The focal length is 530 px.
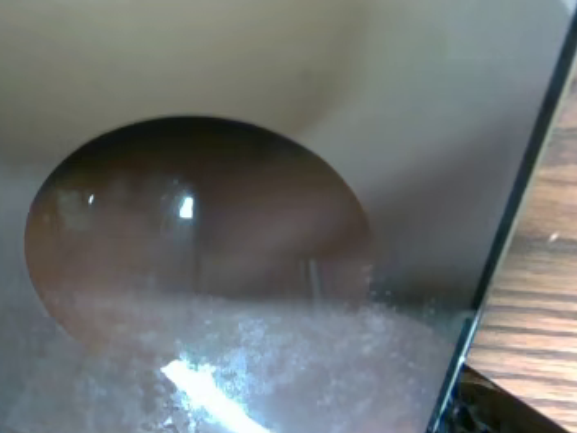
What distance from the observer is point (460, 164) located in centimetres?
6.6

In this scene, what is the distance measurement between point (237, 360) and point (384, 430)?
0.03 metres

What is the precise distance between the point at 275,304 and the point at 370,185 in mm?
21

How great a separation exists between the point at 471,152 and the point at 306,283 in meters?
0.03

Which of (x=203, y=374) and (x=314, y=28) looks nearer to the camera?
(x=314, y=28)

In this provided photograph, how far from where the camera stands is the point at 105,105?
0.06 m

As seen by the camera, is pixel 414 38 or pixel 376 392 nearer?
pixel 414 38

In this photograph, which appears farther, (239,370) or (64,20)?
(239,370)

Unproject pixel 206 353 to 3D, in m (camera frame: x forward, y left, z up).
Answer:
(0.076, 0.012, -0.019)

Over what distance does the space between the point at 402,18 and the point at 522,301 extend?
0.183 feet

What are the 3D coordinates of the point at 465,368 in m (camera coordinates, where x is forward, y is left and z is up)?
(0.090, -0.028, -0.024)

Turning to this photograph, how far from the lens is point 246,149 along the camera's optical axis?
61 mm

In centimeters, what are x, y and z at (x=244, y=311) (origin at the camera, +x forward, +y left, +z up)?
(7.2, 0.6, -1.3)

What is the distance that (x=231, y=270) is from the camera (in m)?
0.07

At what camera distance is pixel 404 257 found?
0.07m

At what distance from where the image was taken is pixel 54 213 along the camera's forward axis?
6.2 cm

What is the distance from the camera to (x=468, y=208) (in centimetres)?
6.9

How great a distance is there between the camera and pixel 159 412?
81 millimetres

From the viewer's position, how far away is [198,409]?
0.08m

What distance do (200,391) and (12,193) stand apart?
0.04 meters
